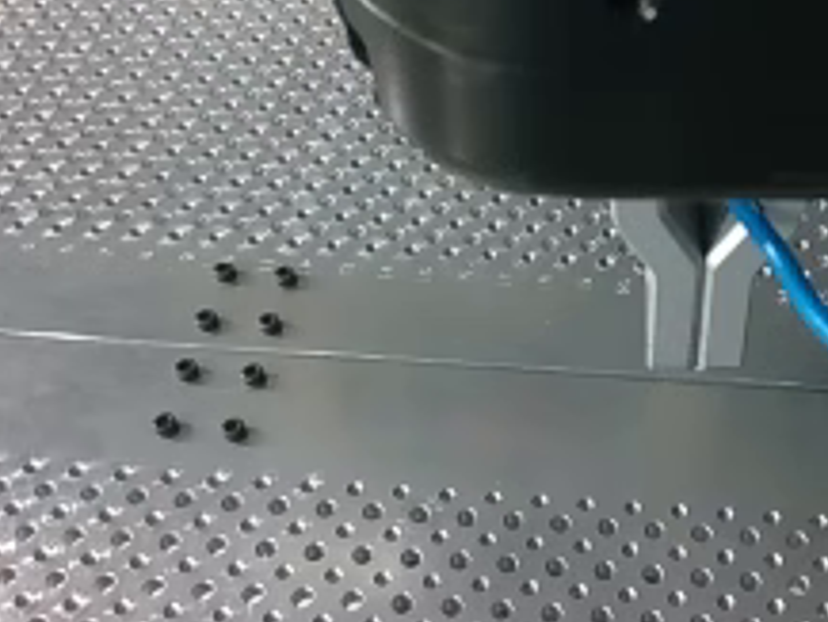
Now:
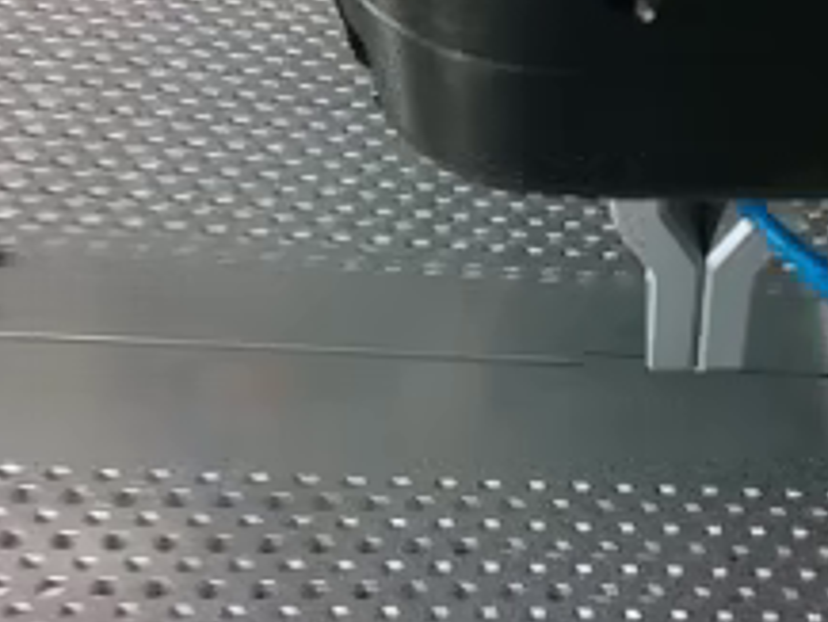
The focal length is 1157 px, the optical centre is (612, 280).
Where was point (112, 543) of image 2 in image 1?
[410, 559]
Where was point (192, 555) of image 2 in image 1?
[484, 575]
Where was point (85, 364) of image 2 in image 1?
[379, 383]
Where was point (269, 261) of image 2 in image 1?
[545, 284]
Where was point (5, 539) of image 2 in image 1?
[312, 552]
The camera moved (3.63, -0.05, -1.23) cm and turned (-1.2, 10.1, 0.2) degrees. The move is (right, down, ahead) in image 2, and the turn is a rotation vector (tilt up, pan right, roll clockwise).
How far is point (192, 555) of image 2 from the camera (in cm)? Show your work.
Match in image 1: (484, 575)
Lens distortion: small
Corrected for the turn = (484, 575) rotated by (1.2, -10.1, -0.2) degrees = (273, 560)
Shift in x = 273 - 192 = 81 px
Pixels from centre = 273 - 612 = -339 px
Depth = (focal length * move right - pixels from centre * move ahead) / shift = (1157 * 3.63 - (-339) * (-1.23)) / 81 = (4199.91 - 416.97) / 81 = 3782.94 / 81 = 46.7 cm
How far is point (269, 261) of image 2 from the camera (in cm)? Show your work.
Match in image 1: (545, 284)
Lens distortion: small
Corrected for the turn = (545, 284) rotated by (1.2, -10.1, -0.2) degrees = (336, 260)
Shift in x = 336 - 269 = 67 px
Pixels from centre = 336 - 612 = -276 px
Depth = (focal length * move right - pixels from centre * move ahead) / shift = (1157 * 3.63 - (-276) * (-1.23)) / 67 = (4199.91 - 339.48) / 67 = 3860.43 / 67 = 57.6 cm
